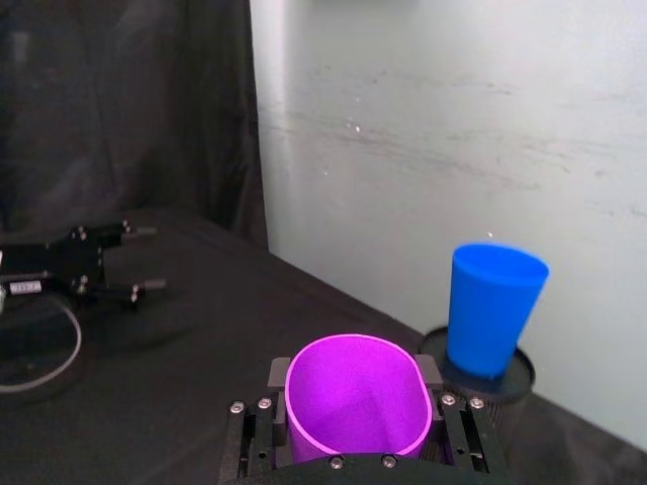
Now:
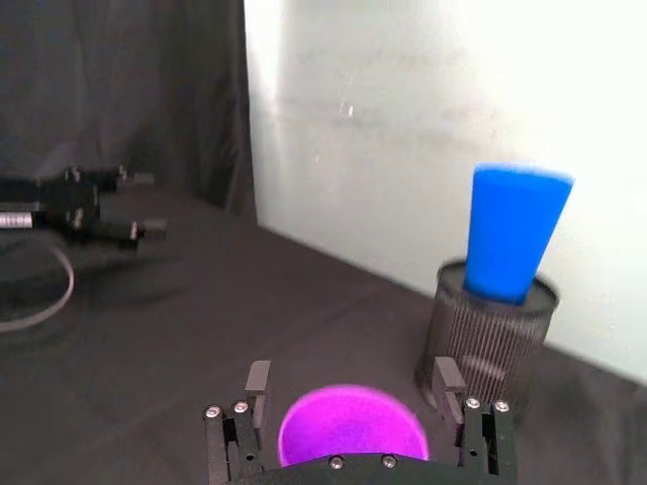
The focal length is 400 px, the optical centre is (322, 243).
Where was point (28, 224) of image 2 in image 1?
[38, 290]
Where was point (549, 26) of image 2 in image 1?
[555, 55]
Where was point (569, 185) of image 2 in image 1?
[545, 278]
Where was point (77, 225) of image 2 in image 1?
[82, 291]
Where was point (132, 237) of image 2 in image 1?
[133, 300]
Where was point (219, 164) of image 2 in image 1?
[229, 179]
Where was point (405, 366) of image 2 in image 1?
hidden
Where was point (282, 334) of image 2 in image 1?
hidden
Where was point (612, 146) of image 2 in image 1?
[618, 178]
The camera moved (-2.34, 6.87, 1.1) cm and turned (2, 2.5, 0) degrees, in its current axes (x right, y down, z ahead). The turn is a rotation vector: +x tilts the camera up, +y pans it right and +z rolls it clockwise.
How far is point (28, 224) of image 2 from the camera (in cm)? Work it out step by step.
Same point in image 1: (38, 290)
Lens distortion: small
Corrected for the turn = (38, 290) rotated by (-2, -2.5, 0) degrees = (9, 306)
Disparity in y = 306 - 224 = 82 px
Pixels from centre = 306 - 243 = 63 px
Depth = (focal length · move down - pixels from centre · move ahead) / disparity = (400 · 6.87 - 63 · 1.1) / 82 = (2748 - 69.3) / 82 = 2678.7 / 82 = 32.7 cm
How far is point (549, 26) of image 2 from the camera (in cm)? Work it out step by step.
Same point in image 1: (555, 55)
Lens distortion: small
Corrected for the turn = (555, 55) rotated by (-2, -2.5, 0) degrees = (529, 76)
Disparity in y = 76 - 26 = 50 px
Pixels from centre = 76 - 243 = -167 px
Depth = (focal length · move down - pixels from centre · move ahead) / disparity = (400 · 6.87 - (-167) · 1.1) / 50 = (2748 - (-183.7)) / 50 = 2931.7 / 50 = 58.6 cm
